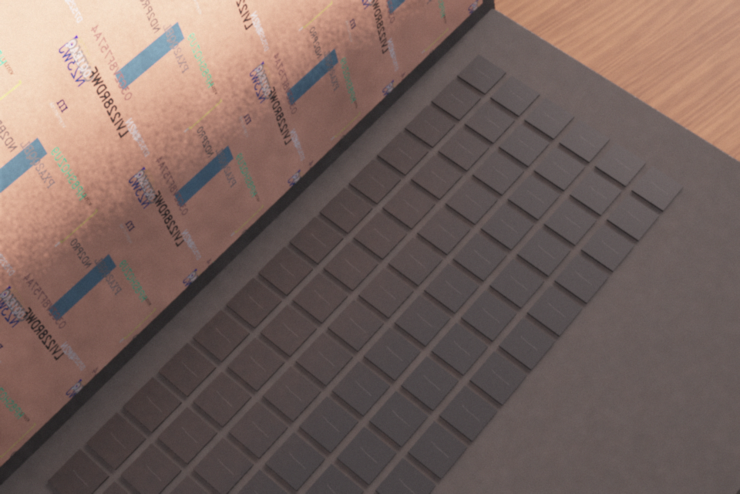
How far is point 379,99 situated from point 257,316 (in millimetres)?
113

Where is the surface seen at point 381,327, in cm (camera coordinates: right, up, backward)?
(0.4, -3.2, -42.5)

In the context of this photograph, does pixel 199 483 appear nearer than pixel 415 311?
Yes

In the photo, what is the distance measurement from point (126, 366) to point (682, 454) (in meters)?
0.216

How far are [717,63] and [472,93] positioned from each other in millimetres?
123

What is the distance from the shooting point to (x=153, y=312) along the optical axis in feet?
1.363

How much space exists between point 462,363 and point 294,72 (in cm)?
13.1

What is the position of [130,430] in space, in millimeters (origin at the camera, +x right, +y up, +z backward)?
(-91, -70, -403)

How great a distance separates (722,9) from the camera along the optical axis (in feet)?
1.710

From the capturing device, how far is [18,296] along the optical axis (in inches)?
14.05

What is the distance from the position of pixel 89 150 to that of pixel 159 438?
0.117 meters

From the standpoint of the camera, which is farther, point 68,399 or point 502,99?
point 502,99

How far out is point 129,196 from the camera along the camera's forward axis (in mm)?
376

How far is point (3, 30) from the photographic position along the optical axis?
0.306m

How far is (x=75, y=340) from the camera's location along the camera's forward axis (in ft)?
1.273

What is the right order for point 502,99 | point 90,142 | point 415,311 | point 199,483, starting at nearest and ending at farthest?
point 90,142, point 199,483, point 415,311, point 502,99

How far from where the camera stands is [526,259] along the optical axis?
1.441 ft

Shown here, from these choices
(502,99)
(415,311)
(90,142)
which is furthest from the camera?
(502,99)

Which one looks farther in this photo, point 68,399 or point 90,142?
point 68,399

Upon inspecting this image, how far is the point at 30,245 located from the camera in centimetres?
35.1

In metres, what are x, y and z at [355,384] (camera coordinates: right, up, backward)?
(-0.006, -0.053, -0.412)

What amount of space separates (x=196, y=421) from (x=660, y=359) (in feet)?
0.600

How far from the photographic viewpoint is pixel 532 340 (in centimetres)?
42.2
